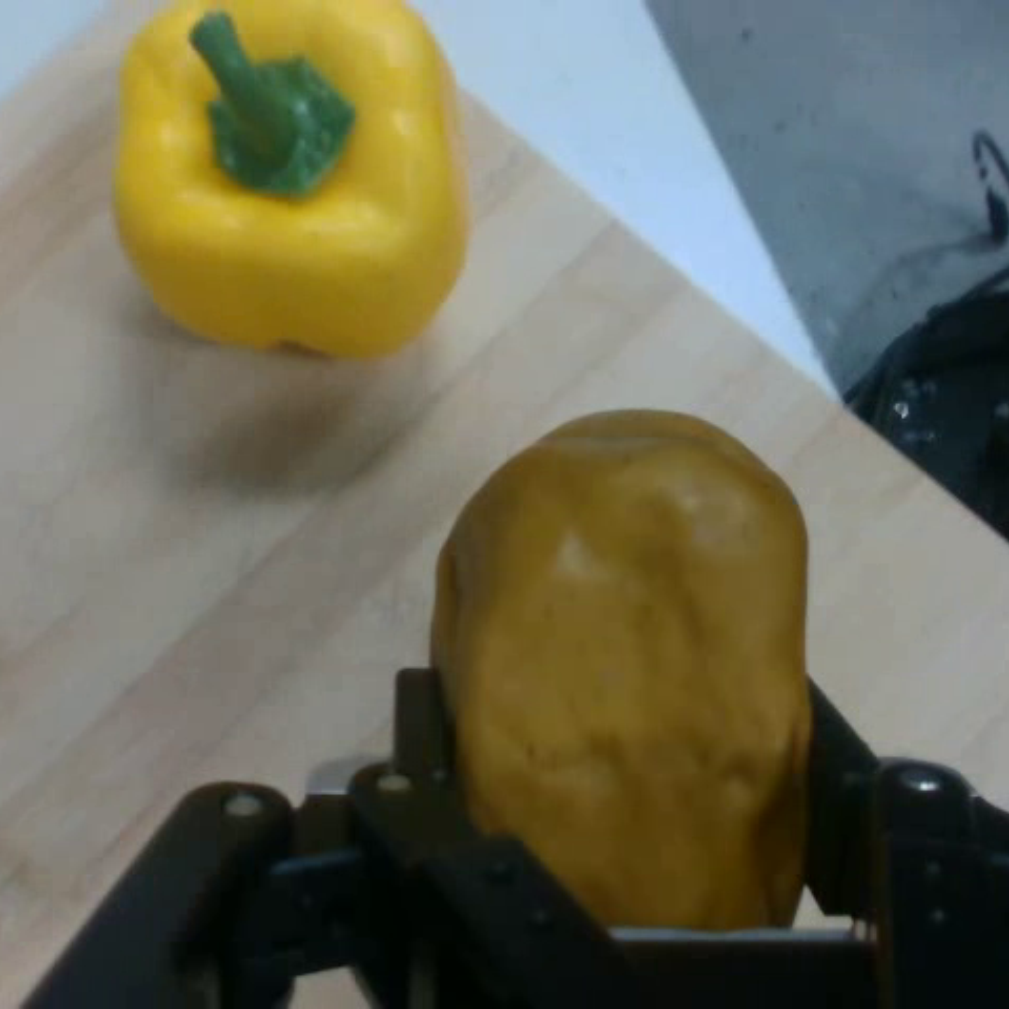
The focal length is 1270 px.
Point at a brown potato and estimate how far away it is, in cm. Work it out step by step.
Position in the image: (623, 663)
Edges: (438, 669), (804, 669)
Size in pixels = 804 - 438 = 366 px
Physical size ≈ 4.6 cm
Depth = focal length · physical size / size in pixels = 1270 · 4.6 / 366 = 16.0 cm
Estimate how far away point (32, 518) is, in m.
0.305
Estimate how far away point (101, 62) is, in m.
0.337
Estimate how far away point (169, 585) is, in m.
0.300
